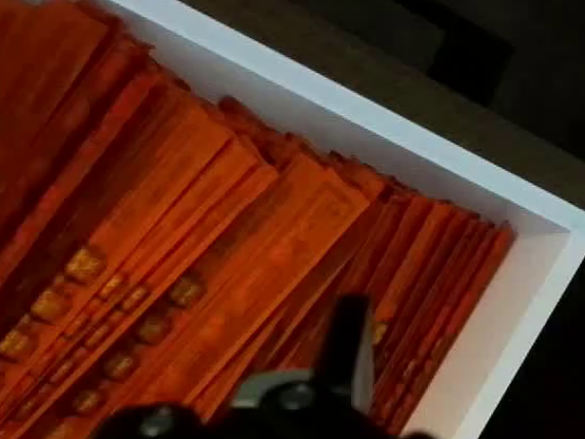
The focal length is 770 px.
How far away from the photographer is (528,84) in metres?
1.159

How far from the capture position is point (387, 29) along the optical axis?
1124 mm

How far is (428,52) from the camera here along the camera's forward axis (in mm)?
1135

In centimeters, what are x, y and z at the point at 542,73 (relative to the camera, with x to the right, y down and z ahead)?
(38.4, -22.7, 115.4)

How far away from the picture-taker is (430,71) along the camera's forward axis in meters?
1.132

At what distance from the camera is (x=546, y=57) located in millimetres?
1148

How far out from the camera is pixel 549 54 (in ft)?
3.762

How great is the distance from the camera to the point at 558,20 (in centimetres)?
113.3

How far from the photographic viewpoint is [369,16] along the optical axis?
1.118m

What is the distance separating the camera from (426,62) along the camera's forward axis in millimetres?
1140

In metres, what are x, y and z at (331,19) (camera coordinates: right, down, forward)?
(0.058, -0.284, 1.116)
